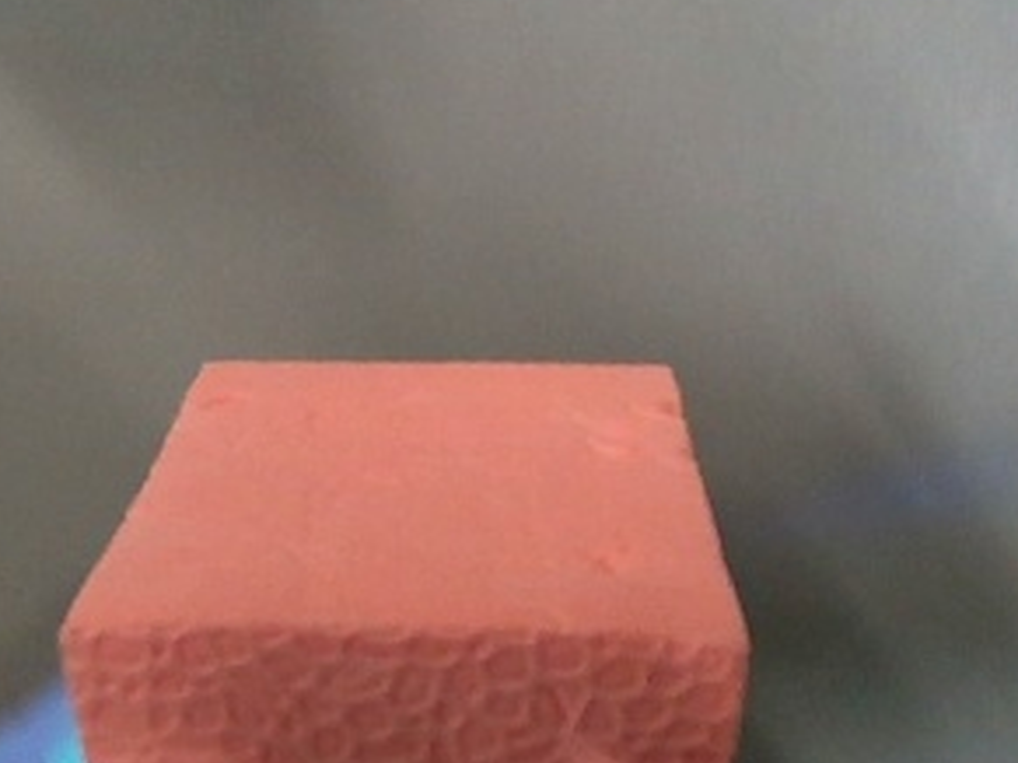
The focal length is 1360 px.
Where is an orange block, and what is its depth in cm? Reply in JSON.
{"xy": [407, 649], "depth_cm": 11.7}
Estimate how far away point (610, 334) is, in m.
0.349
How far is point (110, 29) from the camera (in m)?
0.334
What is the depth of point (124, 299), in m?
0.356
